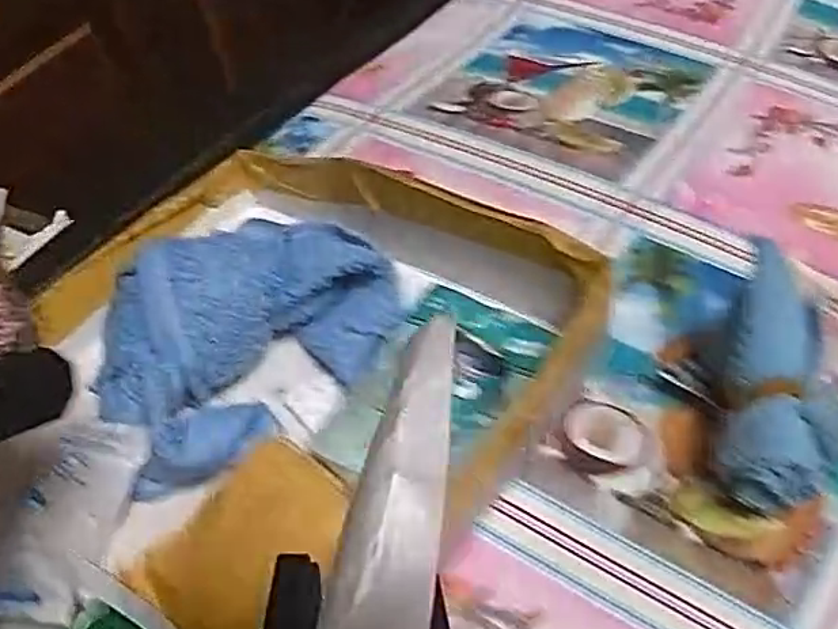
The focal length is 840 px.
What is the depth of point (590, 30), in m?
0.44
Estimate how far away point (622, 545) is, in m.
0.24
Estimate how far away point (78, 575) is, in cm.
24.7
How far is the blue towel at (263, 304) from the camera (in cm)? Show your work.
True span ≈ 11.4 cm
Opposite edges: (101, 413), (363, 239)
Span in the image = sqrt((363 - 101)^2 + (413 - 239)^2) = 315 px
Distance from the camera = focal length * true span / span in the image = 840 * 11.4 / 315 = 30.4 cm
